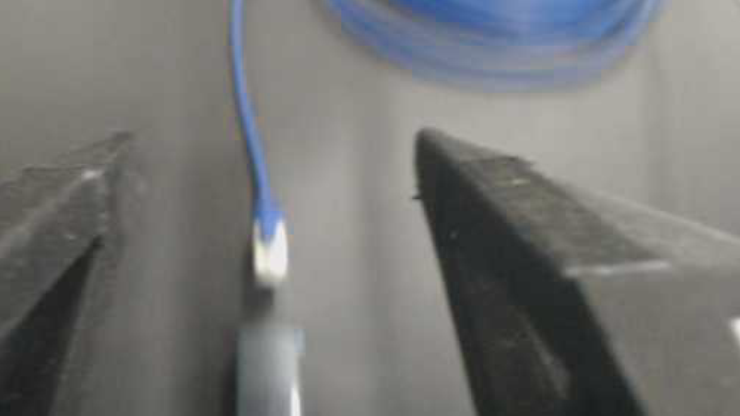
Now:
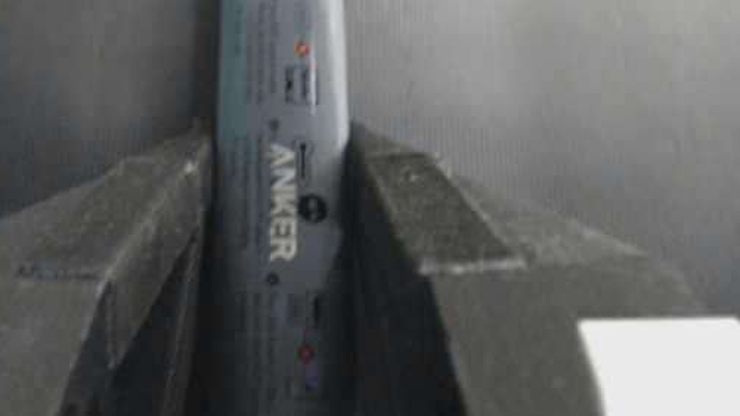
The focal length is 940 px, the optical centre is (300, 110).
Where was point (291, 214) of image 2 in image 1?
out of view
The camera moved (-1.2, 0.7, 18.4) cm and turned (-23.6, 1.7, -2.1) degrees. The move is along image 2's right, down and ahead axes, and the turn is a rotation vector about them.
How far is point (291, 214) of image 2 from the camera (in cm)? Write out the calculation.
Match in image 1: out of view, so can't triangulate
Depth ≈ 13.9 cm
